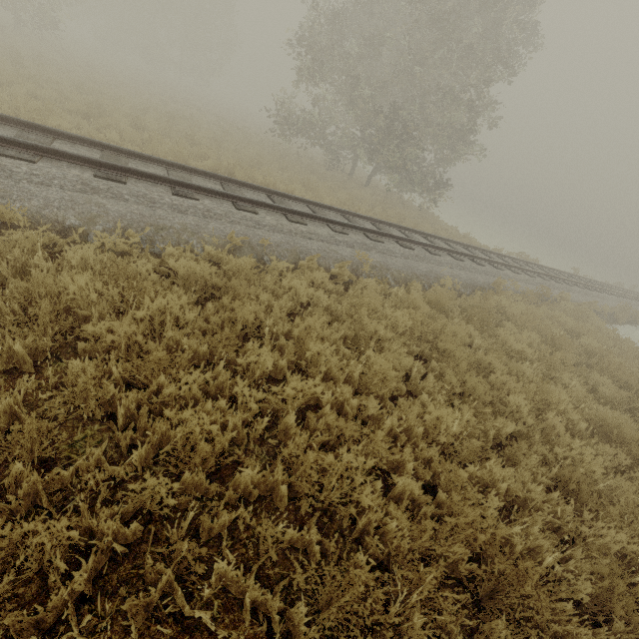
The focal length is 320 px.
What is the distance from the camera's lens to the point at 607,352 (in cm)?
980

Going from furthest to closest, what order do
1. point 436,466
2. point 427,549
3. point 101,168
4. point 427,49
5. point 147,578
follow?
point 427,49
point 101,168
point 436,466
point 427,549
point 147,578

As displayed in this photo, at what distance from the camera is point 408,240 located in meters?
11.1

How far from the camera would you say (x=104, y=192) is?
5.96m

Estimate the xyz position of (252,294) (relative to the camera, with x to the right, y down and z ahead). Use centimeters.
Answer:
(-105, -40, 498)

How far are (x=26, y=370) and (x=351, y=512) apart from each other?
3.51 metres

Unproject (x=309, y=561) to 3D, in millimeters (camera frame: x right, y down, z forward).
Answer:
(-91, 2097, 2768)

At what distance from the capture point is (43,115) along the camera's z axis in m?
9.52

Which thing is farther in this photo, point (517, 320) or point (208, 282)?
point (517, 320)

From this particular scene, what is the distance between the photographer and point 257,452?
11.3ft

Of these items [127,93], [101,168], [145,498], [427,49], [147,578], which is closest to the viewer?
[147,578]

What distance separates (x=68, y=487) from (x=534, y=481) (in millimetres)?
5458

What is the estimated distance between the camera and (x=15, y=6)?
821 inches

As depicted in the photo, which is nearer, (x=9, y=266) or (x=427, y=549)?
(x=427, y=549)

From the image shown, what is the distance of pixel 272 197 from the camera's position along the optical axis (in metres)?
9.58

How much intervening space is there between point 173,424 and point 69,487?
2.81ft

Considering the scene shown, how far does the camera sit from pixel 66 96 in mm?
11992

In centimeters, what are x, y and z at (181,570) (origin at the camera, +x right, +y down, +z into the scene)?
(-101, 184, 234)

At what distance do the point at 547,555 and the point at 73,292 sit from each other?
237 inches

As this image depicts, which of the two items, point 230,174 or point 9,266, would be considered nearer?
point 9,266

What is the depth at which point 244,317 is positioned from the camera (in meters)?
4.68

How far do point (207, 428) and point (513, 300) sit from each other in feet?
37.0
